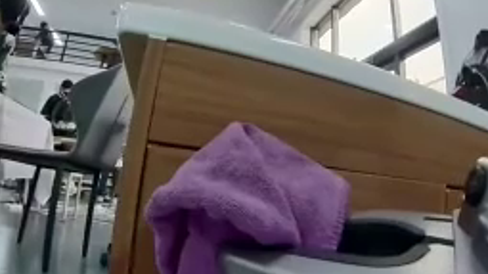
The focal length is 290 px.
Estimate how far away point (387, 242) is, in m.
0.134
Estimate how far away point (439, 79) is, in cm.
311.9
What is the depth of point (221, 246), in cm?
12.7
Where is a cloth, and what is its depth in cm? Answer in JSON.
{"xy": [236, 200], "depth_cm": 11.9}
